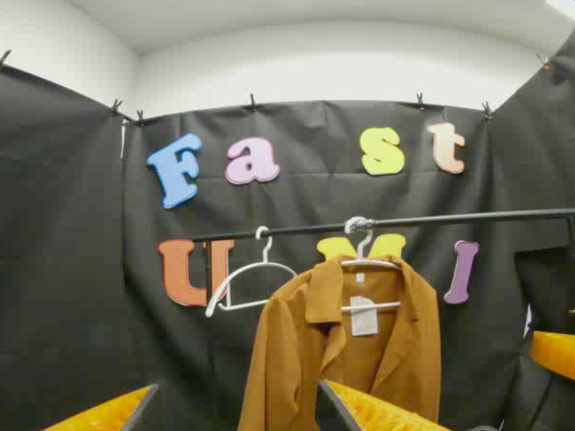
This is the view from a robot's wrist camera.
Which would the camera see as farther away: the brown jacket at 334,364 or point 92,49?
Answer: point 92,49
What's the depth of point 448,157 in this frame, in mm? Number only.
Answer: 1139
